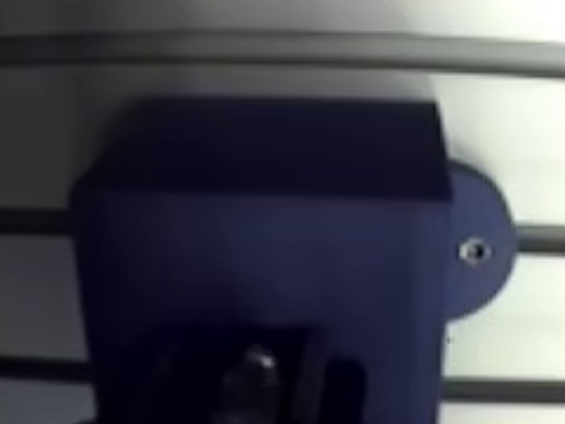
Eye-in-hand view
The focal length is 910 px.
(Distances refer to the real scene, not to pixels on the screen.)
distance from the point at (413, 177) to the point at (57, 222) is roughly 12 centimetres
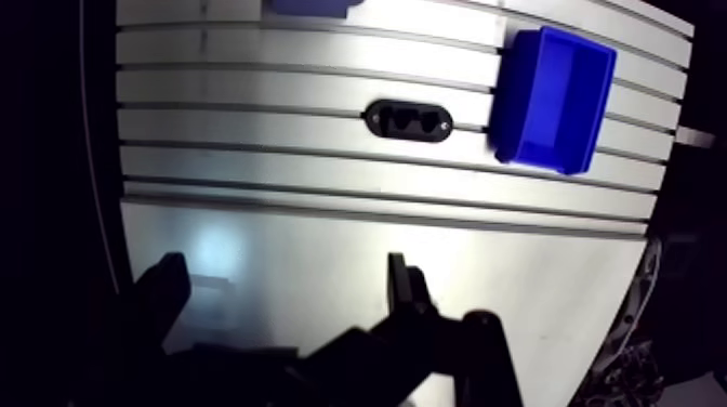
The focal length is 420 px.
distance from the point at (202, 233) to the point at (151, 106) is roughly 18 centimetres
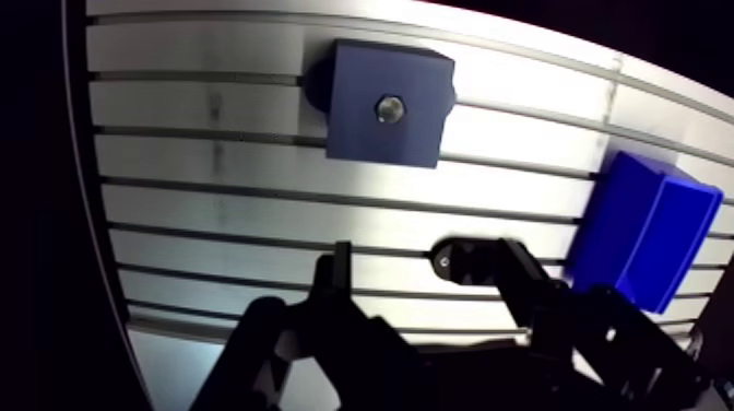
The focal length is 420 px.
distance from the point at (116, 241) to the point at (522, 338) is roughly 47 centimetres
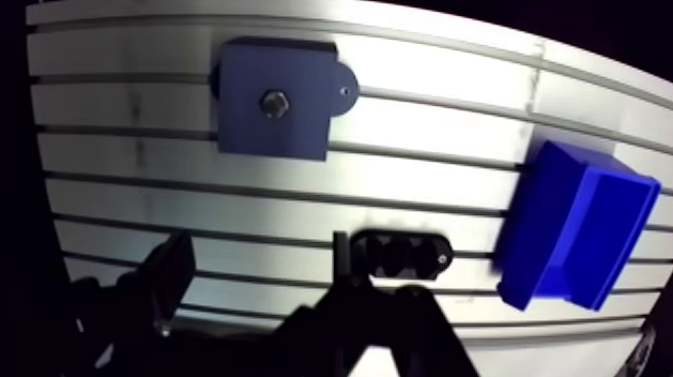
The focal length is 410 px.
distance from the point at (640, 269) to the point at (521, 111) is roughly 30 centimetres
